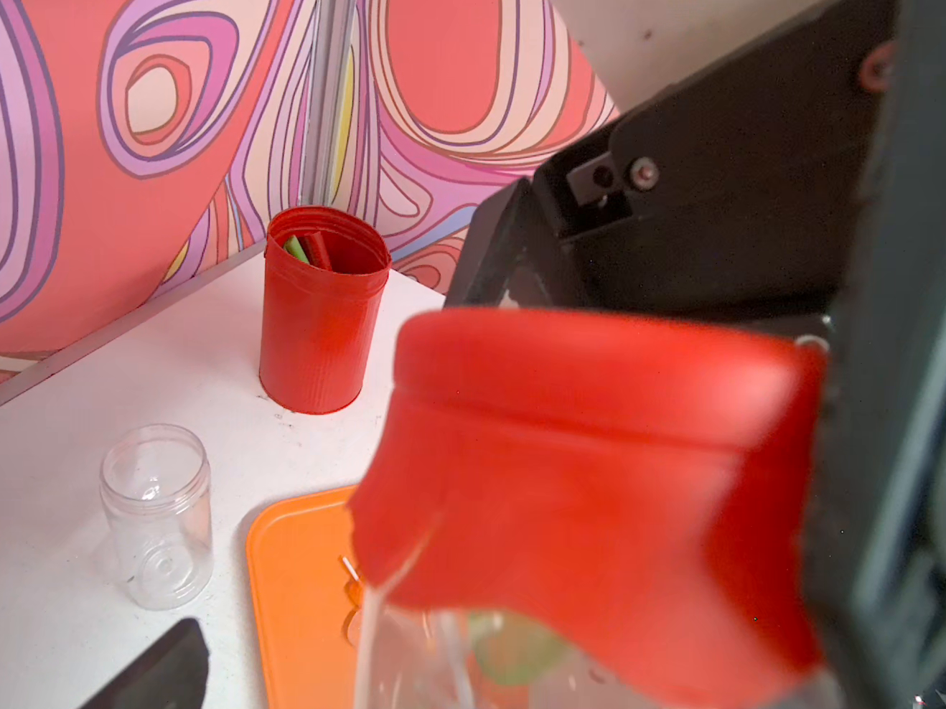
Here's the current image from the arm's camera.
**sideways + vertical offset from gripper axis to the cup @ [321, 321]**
left by 98 mm / down by 59 mm

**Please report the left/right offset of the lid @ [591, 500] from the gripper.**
right by 14 mm

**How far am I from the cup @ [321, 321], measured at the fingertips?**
336 mm

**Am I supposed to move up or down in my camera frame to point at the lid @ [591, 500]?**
up

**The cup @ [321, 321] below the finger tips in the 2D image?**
no

